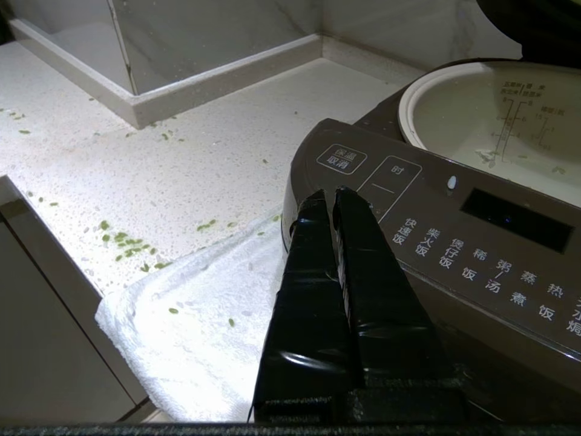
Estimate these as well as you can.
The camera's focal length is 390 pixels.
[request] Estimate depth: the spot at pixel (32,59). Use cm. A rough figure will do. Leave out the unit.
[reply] 76
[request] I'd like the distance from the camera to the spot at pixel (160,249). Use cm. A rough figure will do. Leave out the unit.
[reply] 42
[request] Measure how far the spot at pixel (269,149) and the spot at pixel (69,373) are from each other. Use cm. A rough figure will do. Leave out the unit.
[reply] 63
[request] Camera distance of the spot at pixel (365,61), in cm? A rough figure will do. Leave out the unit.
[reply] 73
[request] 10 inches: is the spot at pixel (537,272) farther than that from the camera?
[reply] no
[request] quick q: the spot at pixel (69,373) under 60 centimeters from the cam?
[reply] no
